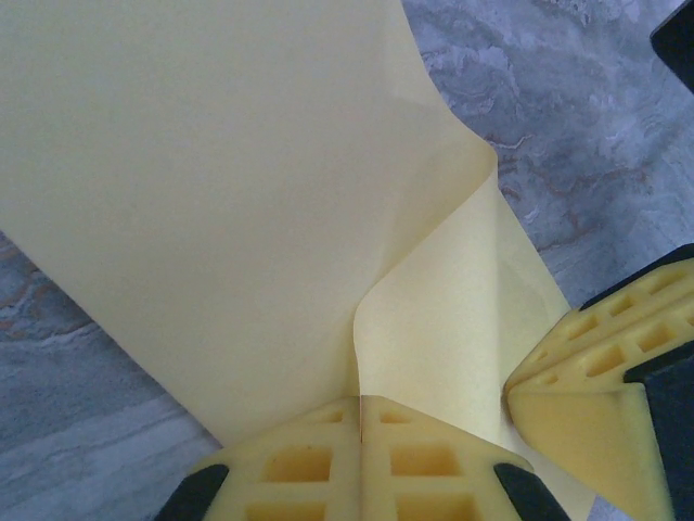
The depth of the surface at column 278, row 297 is 8.8 cm.
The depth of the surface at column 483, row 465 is 6.2 cm.
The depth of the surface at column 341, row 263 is 9.6 cm.
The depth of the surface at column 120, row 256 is 7.4 cm.
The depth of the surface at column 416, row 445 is 7.0 cm.
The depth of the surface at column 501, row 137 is 12.7 cm.
